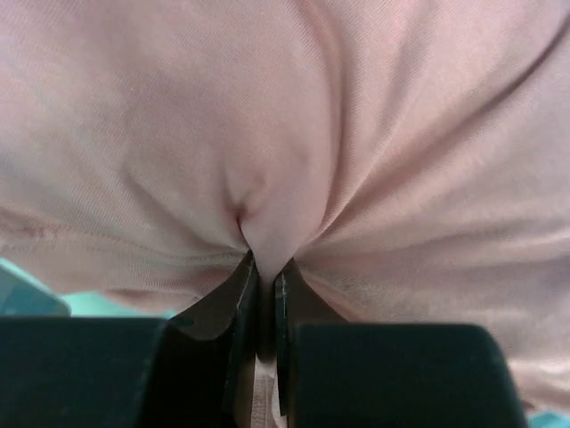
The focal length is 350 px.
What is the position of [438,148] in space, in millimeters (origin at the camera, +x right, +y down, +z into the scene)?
(54, -25, 122)

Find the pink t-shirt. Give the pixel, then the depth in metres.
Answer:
(294,125), 0.113 metres

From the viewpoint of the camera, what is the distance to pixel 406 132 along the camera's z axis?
0.118 meters

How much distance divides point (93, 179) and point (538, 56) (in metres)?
0.148

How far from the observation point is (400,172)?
0.125m

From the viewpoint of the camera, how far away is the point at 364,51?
0.342ft

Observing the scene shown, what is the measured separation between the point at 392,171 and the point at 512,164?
1.70 inches

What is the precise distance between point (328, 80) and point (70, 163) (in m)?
0.087

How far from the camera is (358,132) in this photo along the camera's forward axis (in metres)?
0.116

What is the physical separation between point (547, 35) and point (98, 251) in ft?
0.547

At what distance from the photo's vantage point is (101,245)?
13.2 centimetres

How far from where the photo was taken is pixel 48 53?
0.098 meters

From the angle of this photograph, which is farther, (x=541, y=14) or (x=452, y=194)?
(x=452, y=194)

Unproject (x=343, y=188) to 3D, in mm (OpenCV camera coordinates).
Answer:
(21, -11, 124)

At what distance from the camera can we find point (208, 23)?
10.0cm

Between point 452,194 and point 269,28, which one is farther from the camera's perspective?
point 452,194

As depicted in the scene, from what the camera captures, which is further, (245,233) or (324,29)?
(245,233)

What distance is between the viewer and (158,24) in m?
0.098
